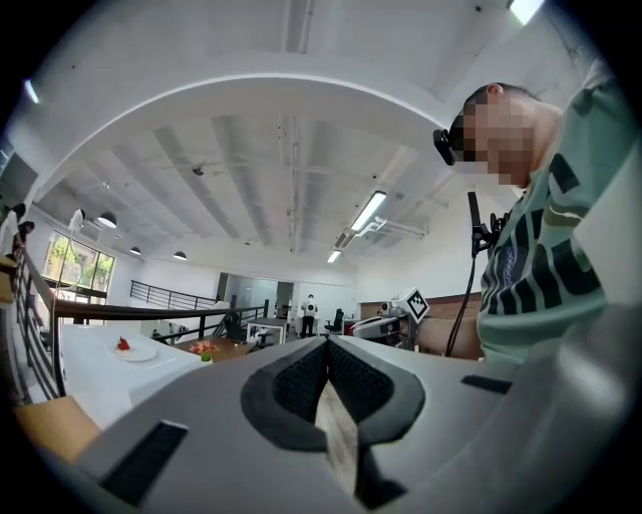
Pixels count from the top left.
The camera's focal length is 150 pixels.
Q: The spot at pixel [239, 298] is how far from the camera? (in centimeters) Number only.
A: 616.5
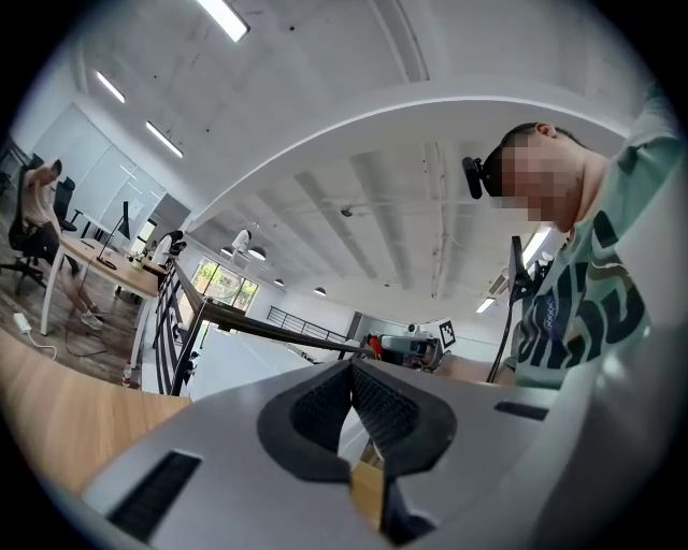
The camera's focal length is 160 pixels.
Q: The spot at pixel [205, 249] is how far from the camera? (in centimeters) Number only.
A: 552.1
